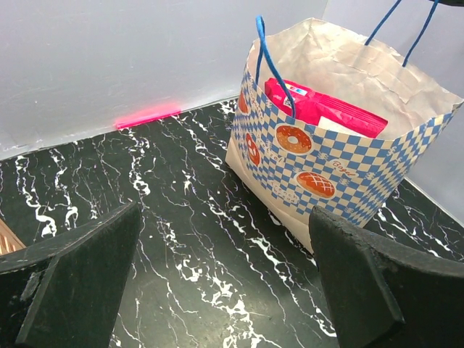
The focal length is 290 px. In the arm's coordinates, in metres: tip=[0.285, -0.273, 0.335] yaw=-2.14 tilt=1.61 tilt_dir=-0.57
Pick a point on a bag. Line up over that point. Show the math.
Bag: at (299, 166)
Going straight down, the gripper lands at: (194, 346)
Error right in the picture ≈ 0.113 m
Error up in the picture ≈ 0.172 m
Picture right, in the arm's axes = (cos(yaw), sin(yaw)) = (cos(-2.14), sin(-2.14)) = (-0.539, -0.842)
Picture up, in the arm's axes = (-sin(yaw), cos(yaw)) = (0.842, -0.539)
Move = error right × picture right + error up × picture up = 0.113 × (-0.539, -0.842) + 0.172 × (0.842, -0.539) = (0.084, -0.188) m
Goal = tip + move = (0.285, -0.273) + (0.084, -0.188) = (0.369, -0.461) m
Length of the move = √(0.084² + (-0.188)²) = 0.206 m
Lined up to begin with (within 0.02 m)? 0.206 ≥ 0.02, so no
